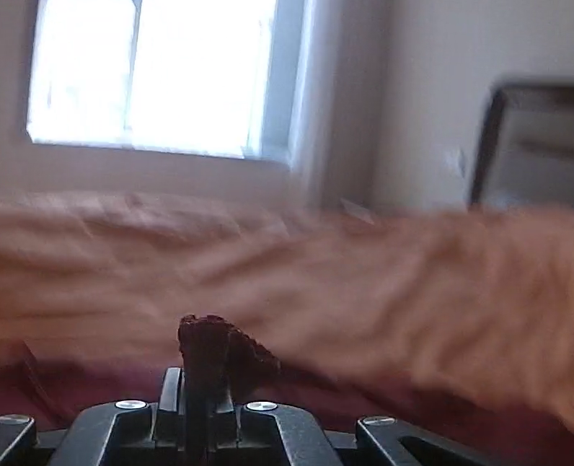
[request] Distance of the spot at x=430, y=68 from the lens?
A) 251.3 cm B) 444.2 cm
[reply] A
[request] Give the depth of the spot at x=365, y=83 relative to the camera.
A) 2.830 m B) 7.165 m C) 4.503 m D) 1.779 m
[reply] A
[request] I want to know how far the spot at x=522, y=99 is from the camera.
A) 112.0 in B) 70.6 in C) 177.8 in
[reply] B
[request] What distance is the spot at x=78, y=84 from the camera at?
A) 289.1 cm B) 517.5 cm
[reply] A
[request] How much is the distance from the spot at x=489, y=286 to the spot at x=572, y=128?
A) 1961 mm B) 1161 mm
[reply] B
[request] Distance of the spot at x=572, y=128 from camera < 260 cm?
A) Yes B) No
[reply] A
